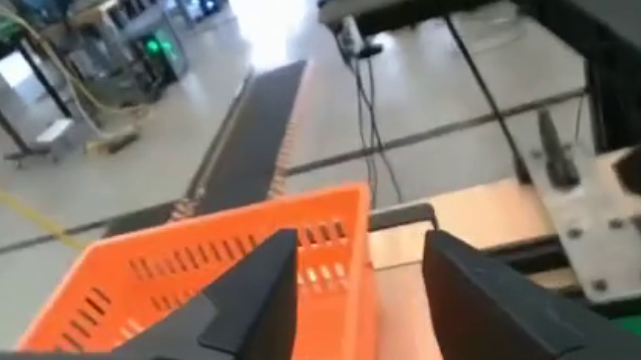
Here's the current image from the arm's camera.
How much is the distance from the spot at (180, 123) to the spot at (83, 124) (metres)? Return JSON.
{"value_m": 1.120}
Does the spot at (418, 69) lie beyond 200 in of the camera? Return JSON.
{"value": false}
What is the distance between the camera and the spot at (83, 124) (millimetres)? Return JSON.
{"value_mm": 4019}
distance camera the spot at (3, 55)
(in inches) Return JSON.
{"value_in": 144.2}
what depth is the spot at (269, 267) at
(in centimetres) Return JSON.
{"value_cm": 8.6}
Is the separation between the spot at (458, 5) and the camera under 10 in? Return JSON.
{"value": false}
